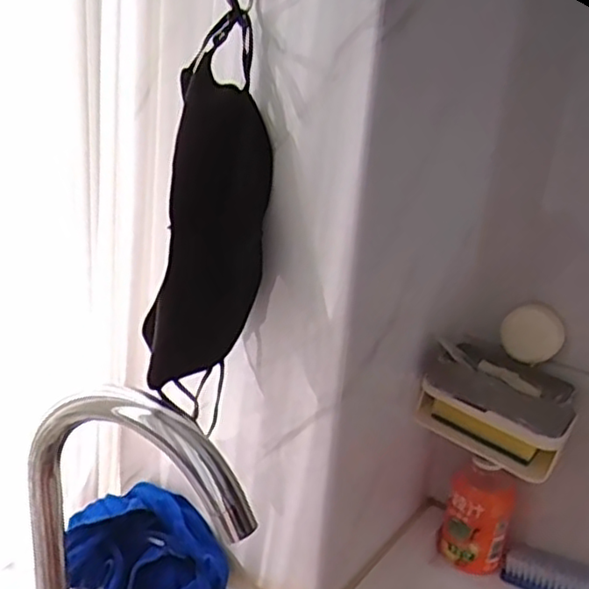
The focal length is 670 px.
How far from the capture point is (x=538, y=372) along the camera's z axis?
641 mm

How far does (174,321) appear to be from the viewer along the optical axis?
0.498 m

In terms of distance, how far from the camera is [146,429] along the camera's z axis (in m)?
0.395

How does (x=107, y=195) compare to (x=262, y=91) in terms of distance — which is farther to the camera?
(x=107, y=195)

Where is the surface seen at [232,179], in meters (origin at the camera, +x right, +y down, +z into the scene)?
(-0.046, -0.086, 0.499)

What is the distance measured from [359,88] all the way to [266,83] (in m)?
0.085

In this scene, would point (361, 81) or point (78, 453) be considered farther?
point (78, 453)

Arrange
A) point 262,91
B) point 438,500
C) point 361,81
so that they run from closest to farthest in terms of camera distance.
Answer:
point 361,81 → point 262,91 → point 438,500

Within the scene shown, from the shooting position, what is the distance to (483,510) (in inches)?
26.44

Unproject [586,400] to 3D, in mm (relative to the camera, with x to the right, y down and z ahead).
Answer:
(274, 100, 626)

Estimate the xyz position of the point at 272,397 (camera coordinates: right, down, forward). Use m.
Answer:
(-0.019, 0.086, 0.562)

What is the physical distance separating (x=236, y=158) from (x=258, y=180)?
2.3 centimetres

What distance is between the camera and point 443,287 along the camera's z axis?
0.658 m

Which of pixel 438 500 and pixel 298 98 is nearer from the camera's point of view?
pixel 298 98

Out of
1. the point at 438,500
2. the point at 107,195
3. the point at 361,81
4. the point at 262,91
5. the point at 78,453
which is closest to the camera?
the point at 361,81

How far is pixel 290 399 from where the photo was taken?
553 mm

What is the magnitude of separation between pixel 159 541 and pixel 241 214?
0.318 metres

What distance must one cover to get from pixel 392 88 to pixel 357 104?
0.651ft

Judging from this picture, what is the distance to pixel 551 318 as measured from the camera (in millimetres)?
615

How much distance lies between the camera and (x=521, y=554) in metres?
0.700

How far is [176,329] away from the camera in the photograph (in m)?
0.498

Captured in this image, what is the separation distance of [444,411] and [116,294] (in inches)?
13.00

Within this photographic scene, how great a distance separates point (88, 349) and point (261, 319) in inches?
6.98
